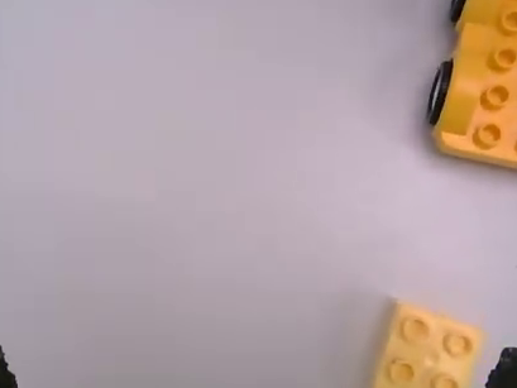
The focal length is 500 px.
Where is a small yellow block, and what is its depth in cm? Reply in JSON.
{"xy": [422, 377], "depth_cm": 18.1}
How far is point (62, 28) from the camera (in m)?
0.25
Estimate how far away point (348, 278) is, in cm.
21.0
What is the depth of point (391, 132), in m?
0.22
